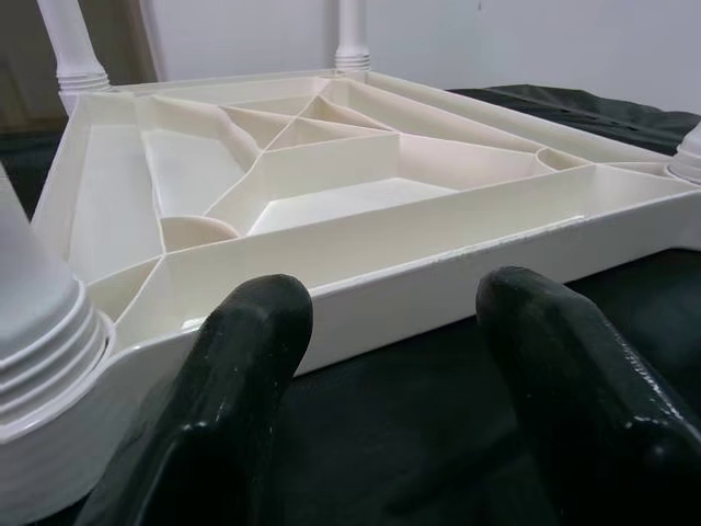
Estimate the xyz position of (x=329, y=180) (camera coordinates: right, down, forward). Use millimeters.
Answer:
(-16, -52, 281)

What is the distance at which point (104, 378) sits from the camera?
0.103 meters

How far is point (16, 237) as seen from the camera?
0.305ft

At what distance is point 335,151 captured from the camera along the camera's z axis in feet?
0.911

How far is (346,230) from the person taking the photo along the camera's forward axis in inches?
6.69

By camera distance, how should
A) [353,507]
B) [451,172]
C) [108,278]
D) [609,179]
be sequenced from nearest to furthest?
1. [353,507]
2. [108,278]
3. [609,179]
4. [451,172]

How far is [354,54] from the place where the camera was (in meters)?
0.555

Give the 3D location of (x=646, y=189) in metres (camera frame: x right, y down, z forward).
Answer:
(0.147, -0.037, 0.222)

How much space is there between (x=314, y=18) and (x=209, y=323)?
655 millimetres

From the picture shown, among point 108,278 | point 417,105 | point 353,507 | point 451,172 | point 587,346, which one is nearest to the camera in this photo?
point 587,346

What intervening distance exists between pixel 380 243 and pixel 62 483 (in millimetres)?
124

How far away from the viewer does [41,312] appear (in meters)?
0.097

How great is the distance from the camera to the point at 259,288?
8.6 cm

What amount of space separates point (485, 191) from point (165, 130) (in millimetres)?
330

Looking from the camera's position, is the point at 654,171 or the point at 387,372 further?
the point at 654,171

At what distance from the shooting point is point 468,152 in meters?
0.276

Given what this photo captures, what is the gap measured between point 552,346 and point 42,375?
0.338 feet

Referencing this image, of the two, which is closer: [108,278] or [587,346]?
[587,346]

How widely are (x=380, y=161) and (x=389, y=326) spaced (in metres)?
0.167

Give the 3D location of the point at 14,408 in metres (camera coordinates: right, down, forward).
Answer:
(-0.072, 0.031, 0.094)

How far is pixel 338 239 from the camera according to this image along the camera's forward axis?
0.557 ft

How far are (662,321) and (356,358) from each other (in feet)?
0.410

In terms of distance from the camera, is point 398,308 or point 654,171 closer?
point 398,308
